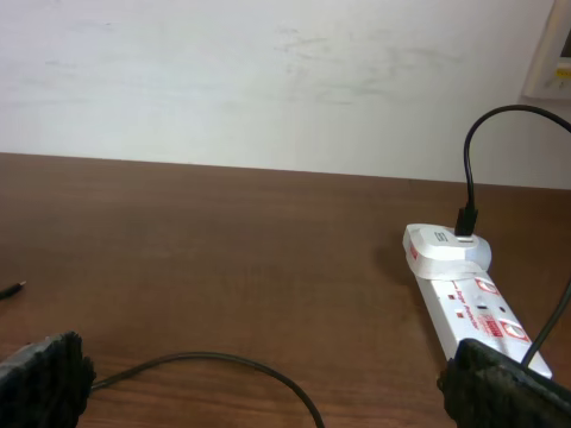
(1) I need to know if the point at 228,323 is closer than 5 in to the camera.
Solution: no
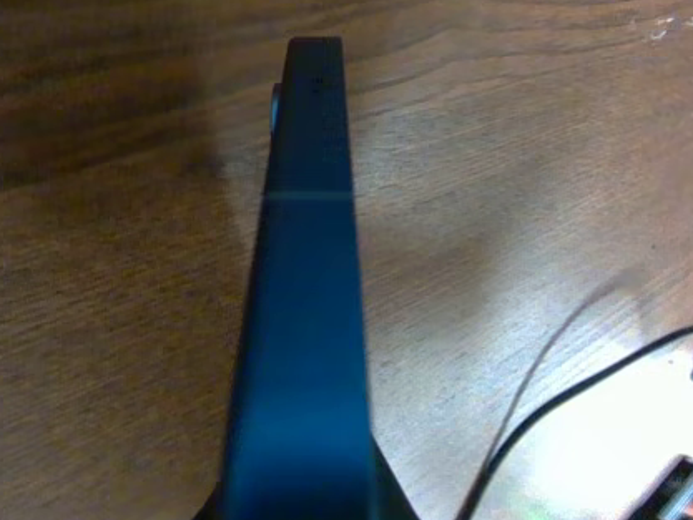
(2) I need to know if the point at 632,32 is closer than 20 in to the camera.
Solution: yes
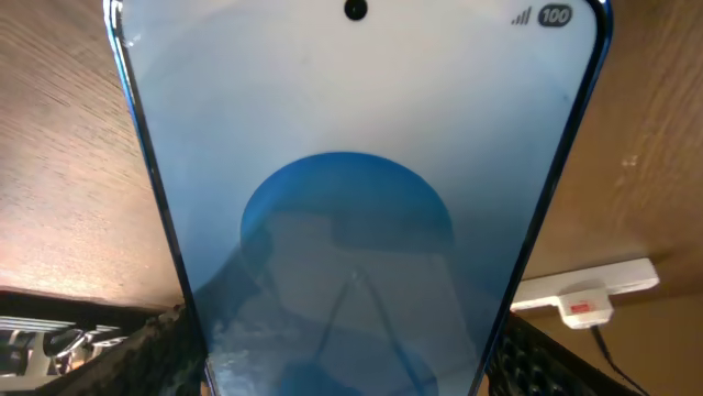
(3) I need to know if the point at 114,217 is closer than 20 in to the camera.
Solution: yes
